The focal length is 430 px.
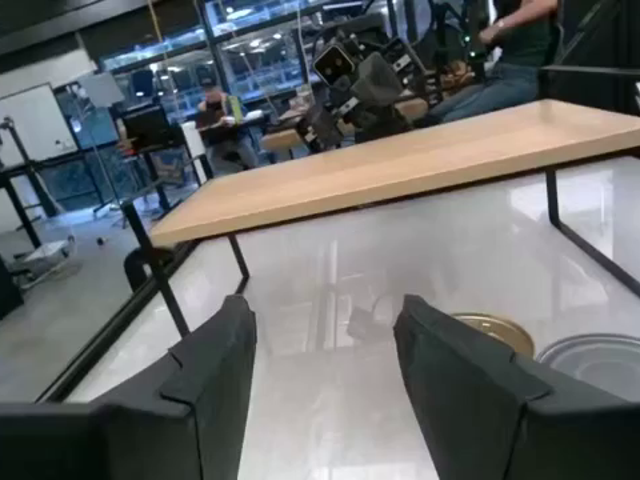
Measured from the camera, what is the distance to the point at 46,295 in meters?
2.29

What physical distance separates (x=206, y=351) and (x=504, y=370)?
0.159ft

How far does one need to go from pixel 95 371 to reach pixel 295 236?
324mm

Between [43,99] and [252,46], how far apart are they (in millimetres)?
1619

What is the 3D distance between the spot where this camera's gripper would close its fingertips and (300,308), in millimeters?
357

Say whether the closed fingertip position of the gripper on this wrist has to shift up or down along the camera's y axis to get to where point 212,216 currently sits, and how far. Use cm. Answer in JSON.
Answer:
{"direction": "up", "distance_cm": 4.4}

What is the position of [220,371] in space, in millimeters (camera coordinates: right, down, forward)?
(-16, 21, 69)

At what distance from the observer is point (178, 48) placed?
3173 millimetres

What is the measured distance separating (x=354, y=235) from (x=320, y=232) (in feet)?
0.20

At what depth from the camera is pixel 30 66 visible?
3305 millimetres

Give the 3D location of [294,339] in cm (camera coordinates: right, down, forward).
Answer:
(-2.6, 9.6, 41.4)

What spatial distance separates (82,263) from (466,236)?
2.71 m

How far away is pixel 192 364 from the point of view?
6.8cm

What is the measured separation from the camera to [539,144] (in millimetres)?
392

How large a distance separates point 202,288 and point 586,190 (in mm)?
503

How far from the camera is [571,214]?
51.7 cm

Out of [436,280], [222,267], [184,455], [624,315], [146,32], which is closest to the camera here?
[184,455]

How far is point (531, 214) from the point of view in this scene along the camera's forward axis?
0.53 meters

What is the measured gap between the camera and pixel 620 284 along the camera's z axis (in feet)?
1.25

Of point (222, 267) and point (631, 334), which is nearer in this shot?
point (631, 334)

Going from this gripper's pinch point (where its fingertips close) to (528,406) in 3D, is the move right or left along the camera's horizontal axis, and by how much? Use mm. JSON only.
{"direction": "right", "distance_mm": 27}

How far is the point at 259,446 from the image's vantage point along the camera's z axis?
30.7 centimetres

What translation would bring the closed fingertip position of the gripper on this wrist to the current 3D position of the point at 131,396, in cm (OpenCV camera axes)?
(-2.7, 0.2, -5.2)

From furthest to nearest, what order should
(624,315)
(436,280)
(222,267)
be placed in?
1. (222,267)
2. (436,280)
3. (624,315)

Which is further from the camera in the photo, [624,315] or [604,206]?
[604,206]

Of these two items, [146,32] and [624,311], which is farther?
[146,32]

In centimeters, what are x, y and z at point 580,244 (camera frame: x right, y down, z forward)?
(25.8, 0.5, 44.9)
